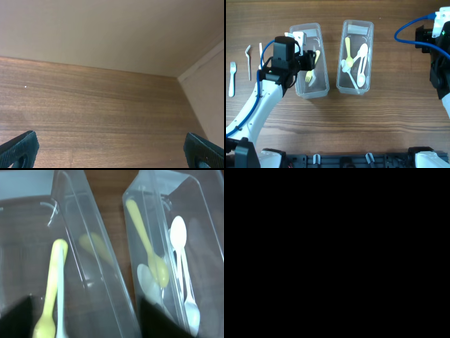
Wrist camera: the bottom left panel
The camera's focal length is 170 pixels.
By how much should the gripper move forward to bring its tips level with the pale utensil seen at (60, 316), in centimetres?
9.1
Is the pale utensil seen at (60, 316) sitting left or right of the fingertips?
left
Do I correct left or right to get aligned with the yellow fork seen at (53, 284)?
left
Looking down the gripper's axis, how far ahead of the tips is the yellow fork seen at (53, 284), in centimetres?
11.4
